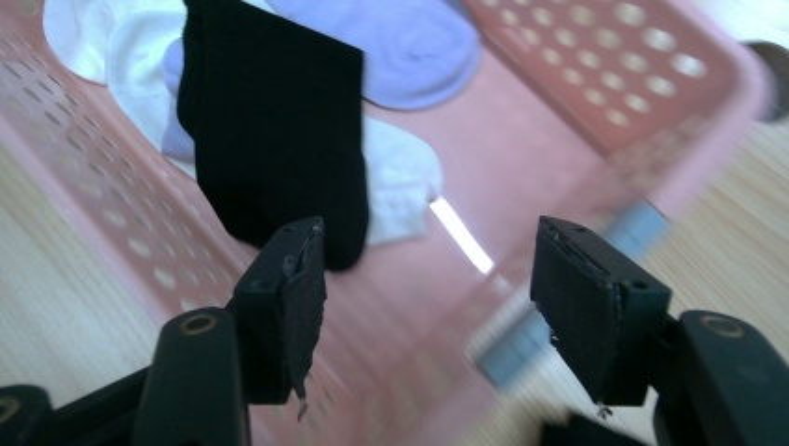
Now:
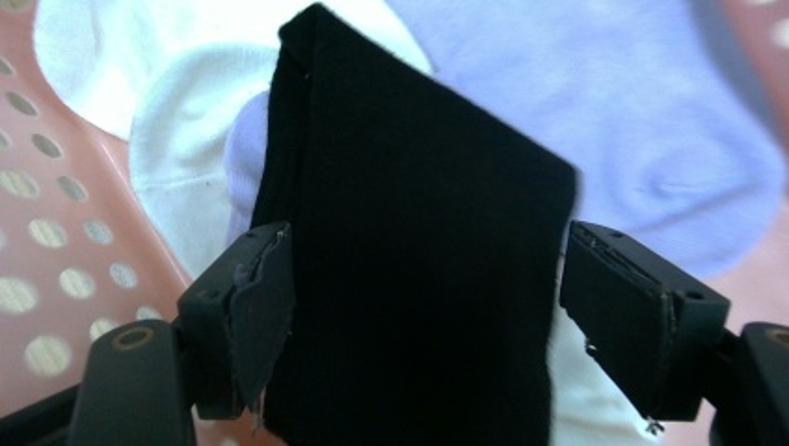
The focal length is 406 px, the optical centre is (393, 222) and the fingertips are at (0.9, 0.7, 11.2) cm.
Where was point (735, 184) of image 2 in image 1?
[450, 44]
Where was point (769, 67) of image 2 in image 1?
out of view
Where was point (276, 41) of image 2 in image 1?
[184, 9]
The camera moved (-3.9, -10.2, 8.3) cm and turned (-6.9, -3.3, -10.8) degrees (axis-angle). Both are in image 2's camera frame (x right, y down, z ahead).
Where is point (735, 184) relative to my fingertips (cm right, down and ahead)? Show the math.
In image 1: (450, 44)
Lens distortion: small
Without the rotation = (450, 44) rotated by (6.9, 3.3, 10.8) degrees = (518, -3)
Shift in x = 518 - 735 = -217 px
Pixels from centre = 518 - 393 = 125 px
Depth = (focal length * move right - pixels from centre * move ahead) / shift = (406 * (-3.9) - 125 * 8.3) / (-217) = (-1583.4 - 1037.5) / (-217) = -2620.9 / (-217) = 12.1 cm
Right of the camera = (x - centre x) * depth / focal length = (735 - 393) * 12.1 / 406 = 10.2 cm
Down from the camera = (y - centre y) * depth / focal length = (184 - 222) * 12.1 / 406 = -1.1 cm
Offset = (right, down, depth) - fingertips = (10.2, -1.1, 12.1) - (0.9, 0.7, 11.2) = (9.3, -1.8, 0.9) cm
Between the fingers? no
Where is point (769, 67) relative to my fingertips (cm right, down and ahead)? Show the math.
In image 1: out of view, so can't triangulate
Depth by eye: about 12.0 cm
Right of the camera = (x - centre x) * depth / focal length = (769 - 393) * 12.0 / 406 = 11.1 cm
Down from the camera = (y - centre y) * depth / focal length = (67 - 222) * 12.0 / 406 = -4.6 cm
Offset = (right, down, depth) - fingertips = (11.1, -4.6, 12.0) - (0.9, 0.7, 11.2) = (10.2, -5.3, 0.8) cm
Between the fingers? no
